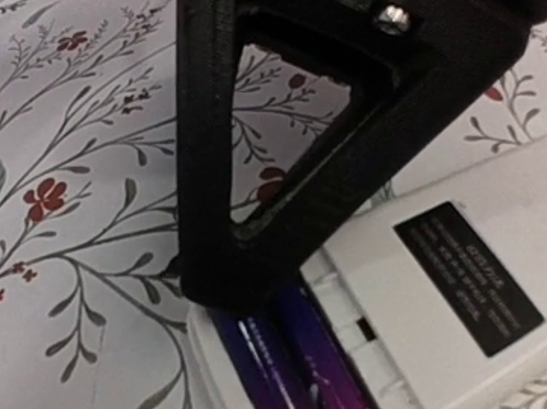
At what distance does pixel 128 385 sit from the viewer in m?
0.11

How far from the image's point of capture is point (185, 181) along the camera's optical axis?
9.8cm

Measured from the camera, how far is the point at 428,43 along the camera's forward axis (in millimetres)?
86

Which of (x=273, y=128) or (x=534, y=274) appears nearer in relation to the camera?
(x=534, y=274)

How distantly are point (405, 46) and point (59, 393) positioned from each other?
0.348 ft

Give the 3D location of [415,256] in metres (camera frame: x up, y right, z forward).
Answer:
(-0.012, 0.034, 0.119)

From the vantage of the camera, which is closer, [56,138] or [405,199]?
[405,199]

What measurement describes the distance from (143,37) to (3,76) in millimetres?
60

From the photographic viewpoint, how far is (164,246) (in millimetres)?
135

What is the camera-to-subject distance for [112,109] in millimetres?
172

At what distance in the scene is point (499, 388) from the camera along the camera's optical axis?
0.326 feet

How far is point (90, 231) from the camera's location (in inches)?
5.48

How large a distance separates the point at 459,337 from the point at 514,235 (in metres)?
0.03

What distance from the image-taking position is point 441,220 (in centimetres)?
12.5

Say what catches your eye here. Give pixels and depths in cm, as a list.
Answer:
- batteries (305, 384): 10.2 cm
- small black label (478, 274): 11.5 cm

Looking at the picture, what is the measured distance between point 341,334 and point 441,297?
0.03 metres

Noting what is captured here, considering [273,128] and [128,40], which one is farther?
[128,40]

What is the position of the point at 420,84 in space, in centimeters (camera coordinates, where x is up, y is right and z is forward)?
(2.2, 2.6, 9.0)
